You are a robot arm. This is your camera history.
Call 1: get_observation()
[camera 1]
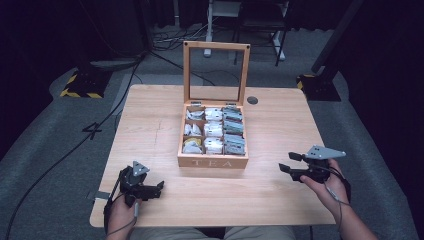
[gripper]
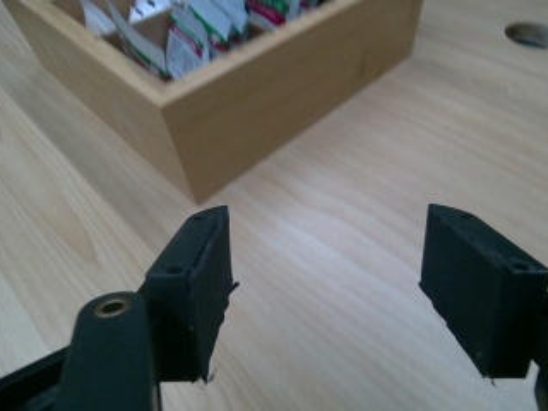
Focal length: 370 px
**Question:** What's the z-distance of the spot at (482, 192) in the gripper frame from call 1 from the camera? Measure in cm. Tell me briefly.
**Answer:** That's 22.0 cm.

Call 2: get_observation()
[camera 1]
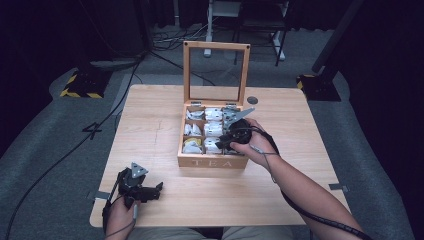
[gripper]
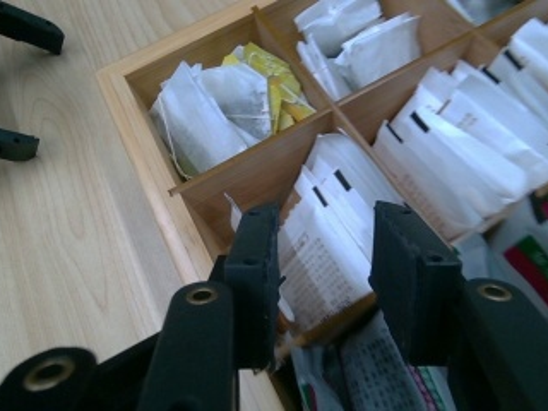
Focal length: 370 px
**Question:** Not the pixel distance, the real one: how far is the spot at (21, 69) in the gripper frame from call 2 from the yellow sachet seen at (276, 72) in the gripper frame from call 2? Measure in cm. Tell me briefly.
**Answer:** Estimated: 24.5 cm.

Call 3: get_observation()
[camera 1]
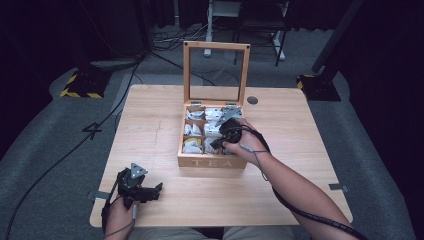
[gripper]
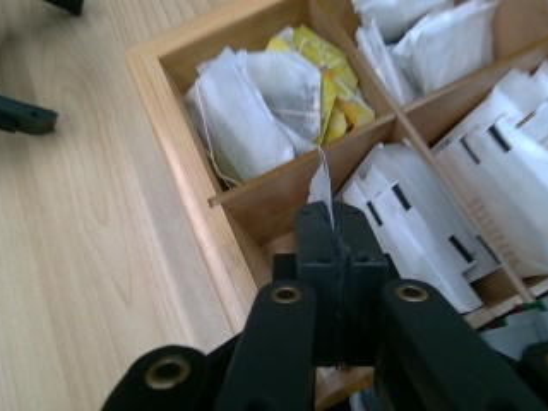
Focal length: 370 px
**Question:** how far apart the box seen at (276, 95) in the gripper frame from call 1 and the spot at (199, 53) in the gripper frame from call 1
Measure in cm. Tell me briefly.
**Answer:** Approximately 4.9 cm.

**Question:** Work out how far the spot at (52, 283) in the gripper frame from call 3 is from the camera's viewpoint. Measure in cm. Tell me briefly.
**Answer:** Its depth is about 20.9 cm.

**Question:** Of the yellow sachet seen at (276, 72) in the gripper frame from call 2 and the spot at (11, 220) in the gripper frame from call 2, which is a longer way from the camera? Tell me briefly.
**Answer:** The spot at (11, 220) in the gripper frame from call 2, it's more distant.

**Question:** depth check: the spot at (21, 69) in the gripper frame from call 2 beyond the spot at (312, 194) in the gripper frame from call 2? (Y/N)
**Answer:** Y.

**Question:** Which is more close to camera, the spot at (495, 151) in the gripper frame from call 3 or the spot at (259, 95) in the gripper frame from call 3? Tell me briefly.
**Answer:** Looks like the spot at (495, 151) in the gripper frame from call 3.

